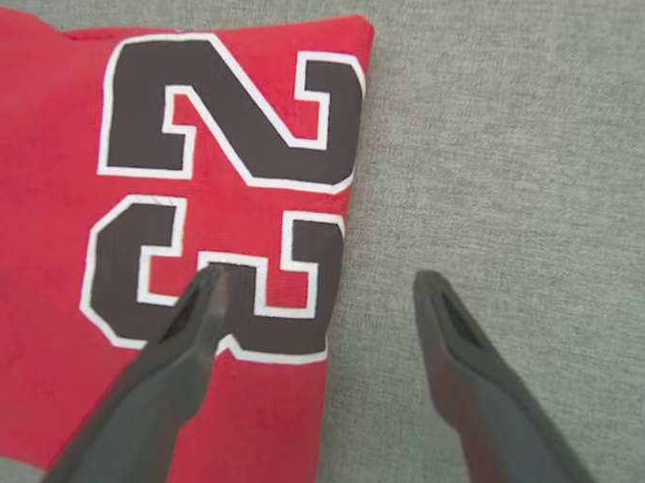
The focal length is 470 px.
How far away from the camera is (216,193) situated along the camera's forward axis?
0.132m

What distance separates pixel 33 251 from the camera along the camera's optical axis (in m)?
0.138

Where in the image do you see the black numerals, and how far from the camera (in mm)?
[269, 156], 132 mm

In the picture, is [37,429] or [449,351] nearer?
[449,351]

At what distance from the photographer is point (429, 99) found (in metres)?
0.149

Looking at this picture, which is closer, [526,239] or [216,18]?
[526,239]

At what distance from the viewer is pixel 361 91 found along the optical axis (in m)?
0.137

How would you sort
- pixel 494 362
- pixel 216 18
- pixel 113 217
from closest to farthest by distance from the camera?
pixel 494 362
pixel 113 217
pixel 216 18

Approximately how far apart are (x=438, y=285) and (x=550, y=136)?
0.239ft

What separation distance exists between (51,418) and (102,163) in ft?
0.275

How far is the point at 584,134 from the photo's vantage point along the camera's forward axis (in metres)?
0.140

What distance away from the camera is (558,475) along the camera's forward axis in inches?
2.48

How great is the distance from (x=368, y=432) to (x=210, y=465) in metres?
0.050

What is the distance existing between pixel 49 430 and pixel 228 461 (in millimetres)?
61

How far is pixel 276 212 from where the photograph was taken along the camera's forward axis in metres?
0.131

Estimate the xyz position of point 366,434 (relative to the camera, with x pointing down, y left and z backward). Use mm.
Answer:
(63, -14, -152)

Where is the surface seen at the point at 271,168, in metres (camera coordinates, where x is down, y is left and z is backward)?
(-0.020, 0.014, -0.131)

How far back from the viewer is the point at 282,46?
5.26 inches
